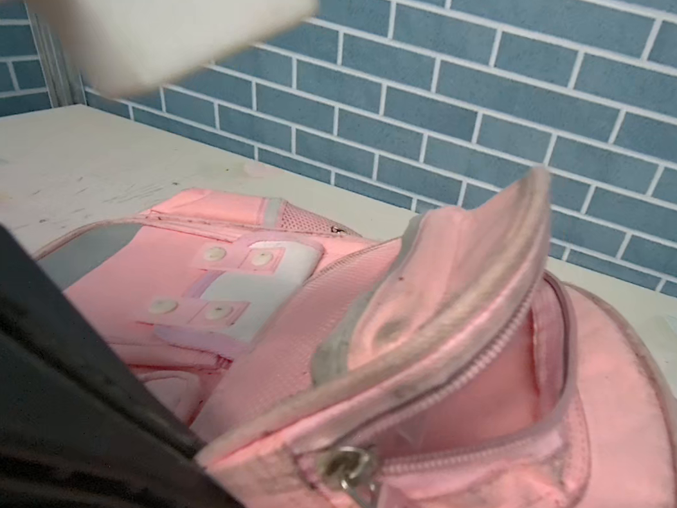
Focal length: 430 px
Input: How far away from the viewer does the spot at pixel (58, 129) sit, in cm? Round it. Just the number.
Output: 67
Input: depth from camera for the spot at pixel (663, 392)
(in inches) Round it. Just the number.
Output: 5
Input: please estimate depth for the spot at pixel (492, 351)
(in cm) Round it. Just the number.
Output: 8
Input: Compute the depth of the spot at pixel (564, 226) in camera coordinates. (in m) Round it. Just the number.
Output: 0.52
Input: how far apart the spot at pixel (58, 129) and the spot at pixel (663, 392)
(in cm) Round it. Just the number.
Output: 74
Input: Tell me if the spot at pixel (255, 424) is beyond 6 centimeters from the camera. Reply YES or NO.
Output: YES
